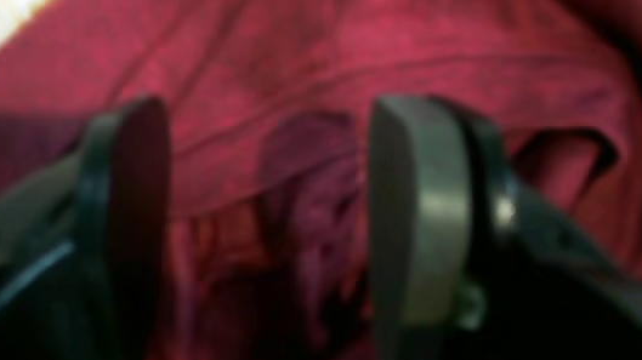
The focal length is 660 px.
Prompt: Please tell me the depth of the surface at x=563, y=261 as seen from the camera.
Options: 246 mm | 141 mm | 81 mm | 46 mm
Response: 81 mm

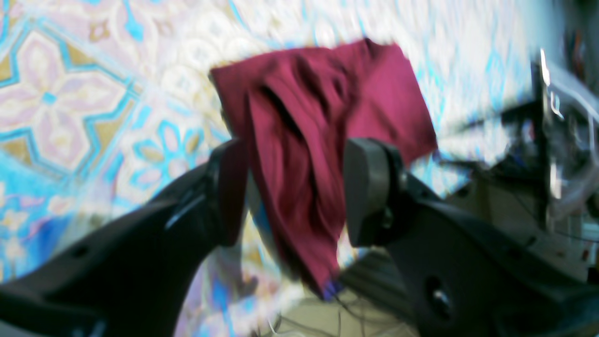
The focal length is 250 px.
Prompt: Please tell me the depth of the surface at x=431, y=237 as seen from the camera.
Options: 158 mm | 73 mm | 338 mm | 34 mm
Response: 73 mm

